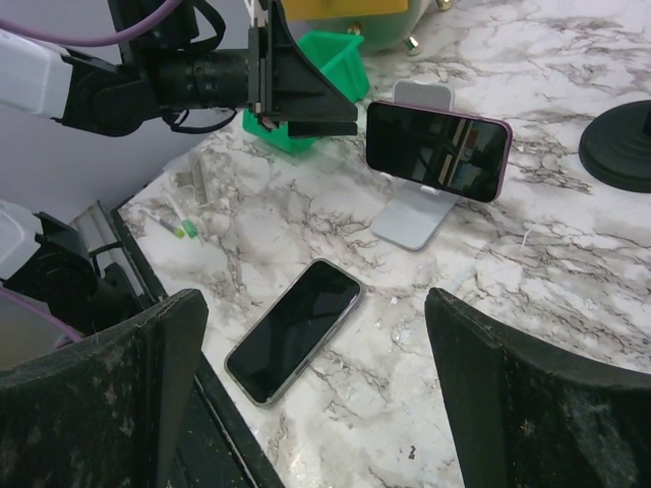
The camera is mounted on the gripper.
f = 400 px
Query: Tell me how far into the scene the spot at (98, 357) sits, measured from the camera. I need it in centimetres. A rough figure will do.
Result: Approximately 8 centimetres.
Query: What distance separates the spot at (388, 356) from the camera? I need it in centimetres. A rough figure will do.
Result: Maybe 35 centimetres.
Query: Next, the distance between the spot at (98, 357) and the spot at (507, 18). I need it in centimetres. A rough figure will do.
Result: Best guess: 70 centimetres.
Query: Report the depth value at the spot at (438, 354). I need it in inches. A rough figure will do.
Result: The camera is 5 inches from the spot at (438, 354).
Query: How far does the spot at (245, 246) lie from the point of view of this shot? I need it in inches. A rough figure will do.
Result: I'd say 20 inches.
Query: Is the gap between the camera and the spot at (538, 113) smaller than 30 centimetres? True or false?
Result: False
